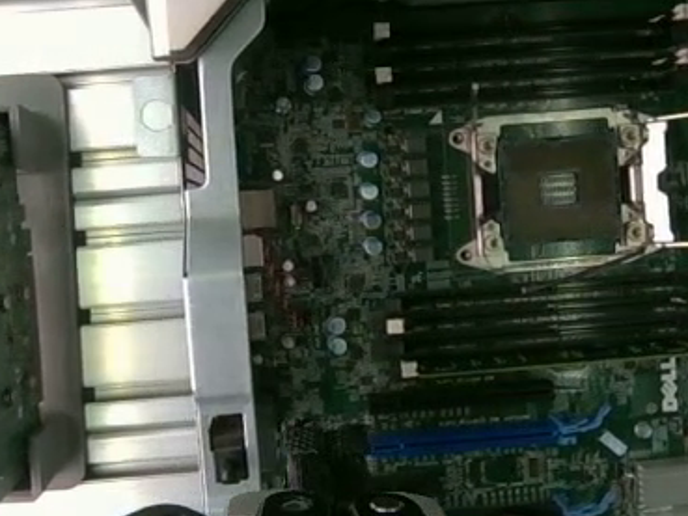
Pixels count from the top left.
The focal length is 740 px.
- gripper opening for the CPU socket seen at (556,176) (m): 0.08
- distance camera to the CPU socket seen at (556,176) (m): 0.35
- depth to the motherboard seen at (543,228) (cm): 35
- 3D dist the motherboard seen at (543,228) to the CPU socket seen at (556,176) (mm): 26
